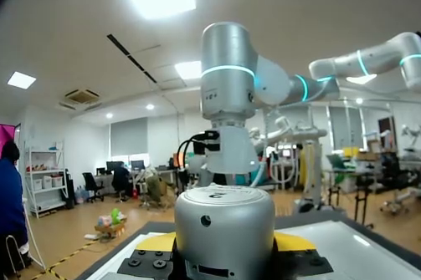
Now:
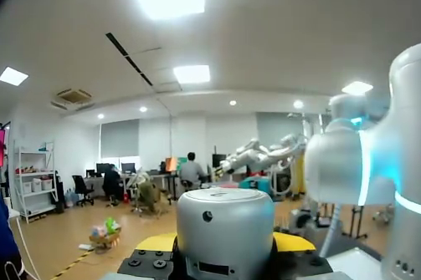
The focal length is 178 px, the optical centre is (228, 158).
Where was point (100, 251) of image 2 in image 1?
[105, 240]
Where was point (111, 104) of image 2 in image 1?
[118, 103]
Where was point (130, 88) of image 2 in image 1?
[135, 86]
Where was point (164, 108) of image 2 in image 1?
[170, 104]
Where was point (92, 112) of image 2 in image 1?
[100, 111]
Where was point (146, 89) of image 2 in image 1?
[151, 86]
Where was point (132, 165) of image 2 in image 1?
[141, 162]
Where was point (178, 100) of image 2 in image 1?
[183, 96]
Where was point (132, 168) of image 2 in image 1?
[141, 165]
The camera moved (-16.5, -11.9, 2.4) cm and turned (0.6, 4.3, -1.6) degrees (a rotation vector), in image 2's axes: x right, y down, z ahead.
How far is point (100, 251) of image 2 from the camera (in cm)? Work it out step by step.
Same point in image 1: (105, 240)
Lens distortion: too large to triangulate
Depth ≈ 160.5 cm
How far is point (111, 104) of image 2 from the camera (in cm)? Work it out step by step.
Same point in image 1: (118, 103)
Lens distortion: too large to triangulate
Depth ≈ 340.7 cm
